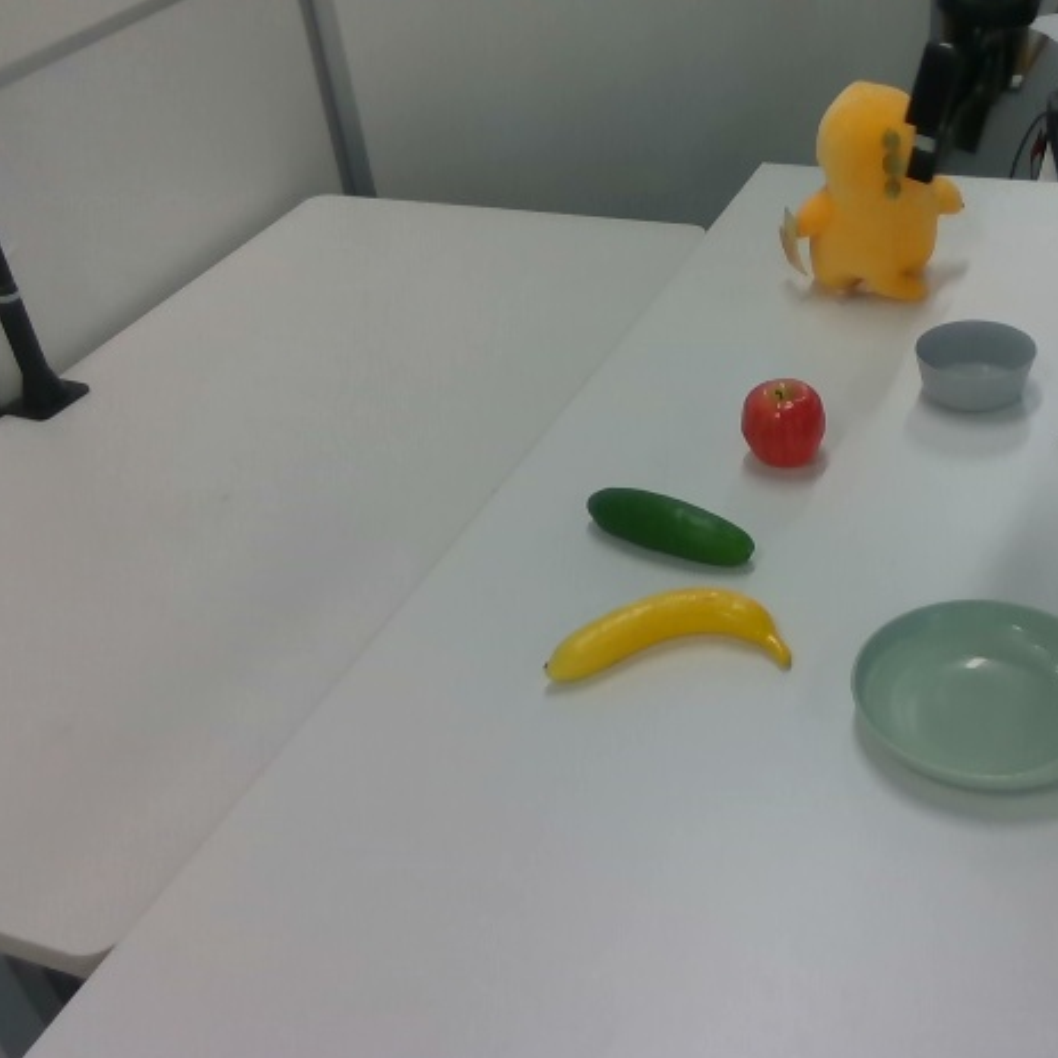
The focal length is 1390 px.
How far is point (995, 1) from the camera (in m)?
0.978
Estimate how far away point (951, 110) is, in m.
1.020
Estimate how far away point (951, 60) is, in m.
0.978
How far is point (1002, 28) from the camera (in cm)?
99.0
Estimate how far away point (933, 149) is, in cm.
103.5
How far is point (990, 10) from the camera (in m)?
0.982
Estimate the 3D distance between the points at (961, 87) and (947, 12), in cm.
5.5
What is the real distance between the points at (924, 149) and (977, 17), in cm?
9.7
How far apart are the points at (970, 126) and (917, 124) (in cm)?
12.1
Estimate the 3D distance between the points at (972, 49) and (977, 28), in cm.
1.5
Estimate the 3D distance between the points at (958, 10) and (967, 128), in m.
0.133
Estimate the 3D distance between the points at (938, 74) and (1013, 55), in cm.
13.1
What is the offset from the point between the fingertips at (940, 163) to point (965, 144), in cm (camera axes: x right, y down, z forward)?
2.5, -2.2, 2.9
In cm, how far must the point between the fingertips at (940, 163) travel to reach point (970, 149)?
4.5
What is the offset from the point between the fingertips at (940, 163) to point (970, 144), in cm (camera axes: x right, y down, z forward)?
2.9, -2.2, 2.7
